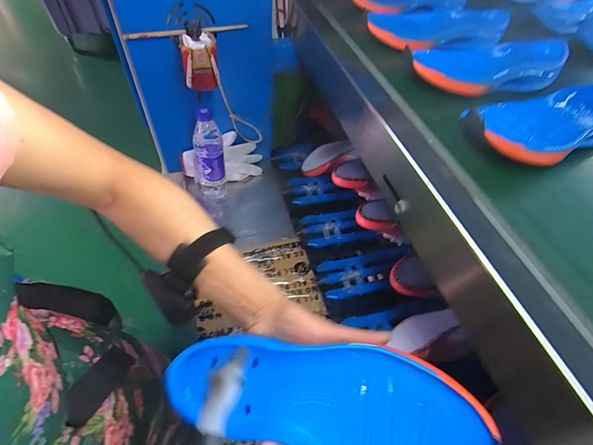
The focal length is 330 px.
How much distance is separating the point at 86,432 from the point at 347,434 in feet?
0.758

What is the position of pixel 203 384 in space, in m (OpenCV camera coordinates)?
(-0.083, 0.143, 0.291)

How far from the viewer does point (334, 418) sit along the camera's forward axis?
0.839 feet

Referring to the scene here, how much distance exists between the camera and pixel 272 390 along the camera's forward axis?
27.6cm

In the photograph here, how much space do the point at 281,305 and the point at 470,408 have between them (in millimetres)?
170

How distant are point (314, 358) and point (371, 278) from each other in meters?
0.476

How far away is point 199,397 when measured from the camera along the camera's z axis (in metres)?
0.287

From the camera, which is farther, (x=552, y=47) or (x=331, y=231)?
(x=331, y=231)

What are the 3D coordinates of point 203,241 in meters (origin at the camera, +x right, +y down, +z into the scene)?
(-0.099, 0.021, 0.351)

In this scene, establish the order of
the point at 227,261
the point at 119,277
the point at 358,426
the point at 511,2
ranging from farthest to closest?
1. the point at 119,277
2. the point at 511,2
3. the point at 227,261
4. the point at 358,426

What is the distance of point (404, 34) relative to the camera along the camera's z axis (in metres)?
0.529

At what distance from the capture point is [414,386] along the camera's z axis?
0.244 metres

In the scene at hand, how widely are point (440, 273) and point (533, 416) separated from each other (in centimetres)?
24.9

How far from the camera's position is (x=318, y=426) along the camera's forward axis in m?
0.255

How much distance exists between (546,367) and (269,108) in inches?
29.87

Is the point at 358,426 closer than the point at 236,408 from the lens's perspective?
Yes

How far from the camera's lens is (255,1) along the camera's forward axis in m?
0.646

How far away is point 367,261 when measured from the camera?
0.753 meters

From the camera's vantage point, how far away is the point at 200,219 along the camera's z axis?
14.07 inches

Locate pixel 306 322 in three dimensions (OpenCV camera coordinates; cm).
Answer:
(0.9, 9.2, 30.3)

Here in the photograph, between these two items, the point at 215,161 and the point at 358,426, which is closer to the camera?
the point at 358,426

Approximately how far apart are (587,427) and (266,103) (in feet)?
2.774

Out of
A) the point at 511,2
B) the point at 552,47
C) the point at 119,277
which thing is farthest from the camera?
the point at 119,277
